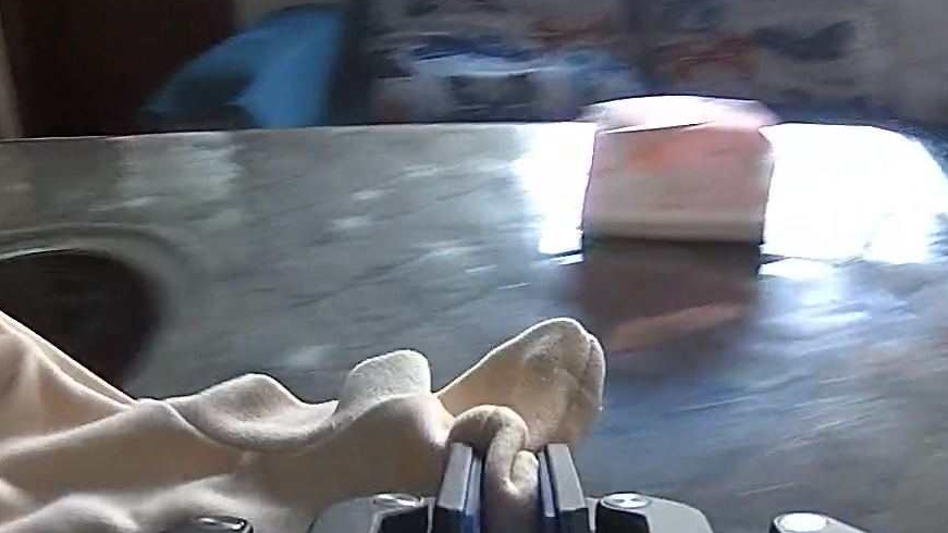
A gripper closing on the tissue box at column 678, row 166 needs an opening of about 10 centimeters.
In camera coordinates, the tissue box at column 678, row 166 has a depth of 44 centimeters.
